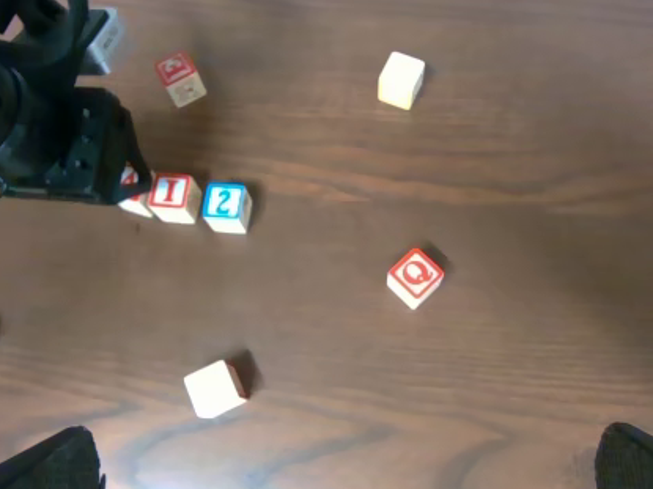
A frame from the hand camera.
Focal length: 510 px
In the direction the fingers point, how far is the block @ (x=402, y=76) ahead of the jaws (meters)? 0.381 meters ahead.
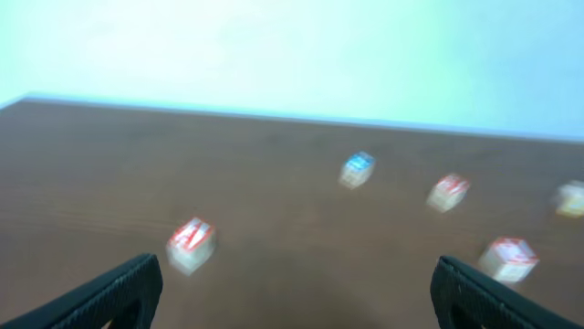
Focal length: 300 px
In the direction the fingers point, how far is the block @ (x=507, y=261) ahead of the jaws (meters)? 0.162 meters ahead.
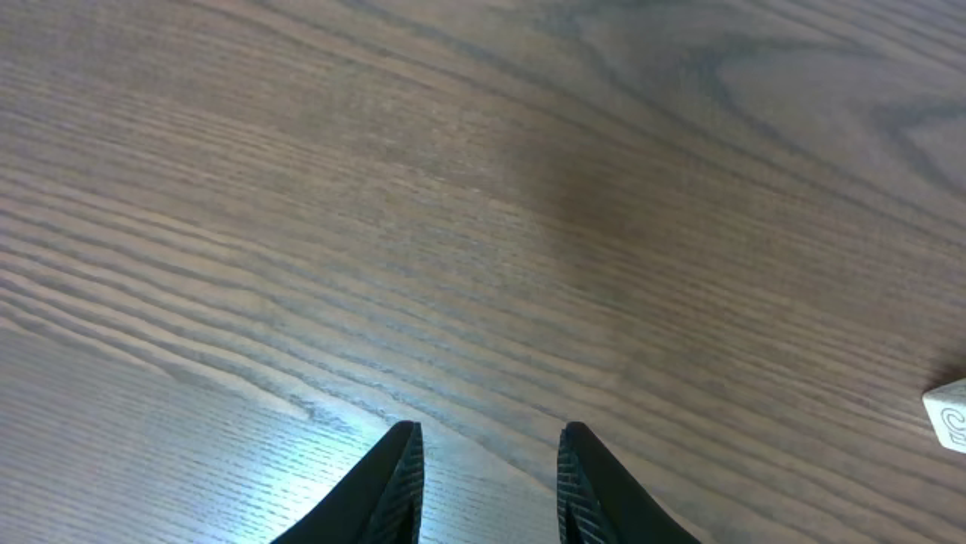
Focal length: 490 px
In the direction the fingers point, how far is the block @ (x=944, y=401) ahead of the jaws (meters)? 0.127 meters ahead.
